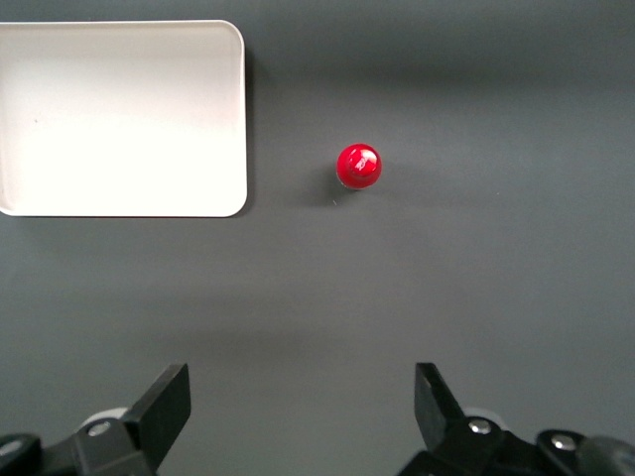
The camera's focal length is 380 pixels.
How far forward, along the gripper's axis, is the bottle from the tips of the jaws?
0.272 m.
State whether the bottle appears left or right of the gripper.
Right.
